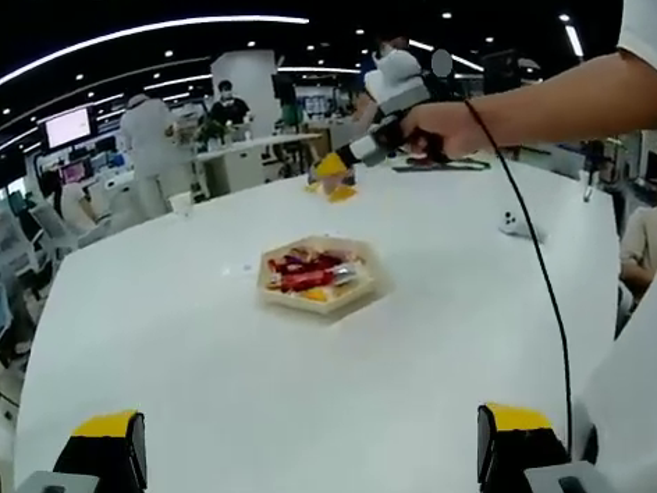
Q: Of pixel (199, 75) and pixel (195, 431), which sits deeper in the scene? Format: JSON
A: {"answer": "pixel (199, 75)"}
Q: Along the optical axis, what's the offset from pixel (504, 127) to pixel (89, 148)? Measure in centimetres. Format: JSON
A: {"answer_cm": 371.0}
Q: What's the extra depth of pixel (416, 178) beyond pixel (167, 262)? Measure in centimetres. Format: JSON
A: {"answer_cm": 49.8}
